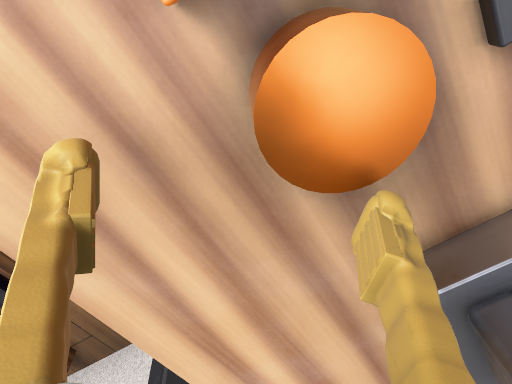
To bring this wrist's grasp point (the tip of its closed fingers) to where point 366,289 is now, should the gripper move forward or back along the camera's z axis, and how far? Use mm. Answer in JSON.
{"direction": "back", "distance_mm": 22}

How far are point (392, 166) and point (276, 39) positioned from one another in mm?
70

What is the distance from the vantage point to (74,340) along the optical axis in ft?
4.629

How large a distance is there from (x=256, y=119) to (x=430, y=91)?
0.217 feet

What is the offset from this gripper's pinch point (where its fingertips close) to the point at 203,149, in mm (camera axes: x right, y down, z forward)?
(-18, -23, 31)

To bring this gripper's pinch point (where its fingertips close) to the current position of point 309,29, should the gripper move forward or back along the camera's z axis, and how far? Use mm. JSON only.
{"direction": "back", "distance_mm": 21}

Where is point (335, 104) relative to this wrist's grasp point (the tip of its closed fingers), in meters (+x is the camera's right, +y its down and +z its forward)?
(0.036, -0.034, -0.009)

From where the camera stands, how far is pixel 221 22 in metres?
0.138

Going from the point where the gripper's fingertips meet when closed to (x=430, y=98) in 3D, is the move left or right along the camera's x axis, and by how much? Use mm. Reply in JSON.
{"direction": "right", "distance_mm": 73}

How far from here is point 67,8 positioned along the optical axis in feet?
0.432

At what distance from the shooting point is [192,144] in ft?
0.540

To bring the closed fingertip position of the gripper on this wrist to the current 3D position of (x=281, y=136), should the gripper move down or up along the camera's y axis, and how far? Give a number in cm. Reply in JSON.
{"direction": "up", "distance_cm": 2.3}

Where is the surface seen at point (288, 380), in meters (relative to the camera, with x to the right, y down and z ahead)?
(0.026, 0.151, 0.276)

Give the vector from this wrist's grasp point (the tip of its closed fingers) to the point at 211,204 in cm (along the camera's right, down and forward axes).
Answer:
(-1.7, 0.5, 4.7)

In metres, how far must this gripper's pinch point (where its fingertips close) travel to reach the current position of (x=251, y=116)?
0.037

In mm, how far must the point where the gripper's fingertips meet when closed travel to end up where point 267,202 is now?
52

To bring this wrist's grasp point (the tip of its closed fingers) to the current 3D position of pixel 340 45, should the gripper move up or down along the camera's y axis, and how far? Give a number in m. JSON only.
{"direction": "up", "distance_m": 0.052}

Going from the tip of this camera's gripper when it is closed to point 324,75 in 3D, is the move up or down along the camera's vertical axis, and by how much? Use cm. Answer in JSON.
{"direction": "up", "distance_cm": 4.3}

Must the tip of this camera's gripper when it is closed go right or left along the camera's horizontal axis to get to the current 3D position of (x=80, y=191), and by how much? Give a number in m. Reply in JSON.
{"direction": "left", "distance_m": 0.043}

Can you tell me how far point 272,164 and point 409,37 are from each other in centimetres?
6.6
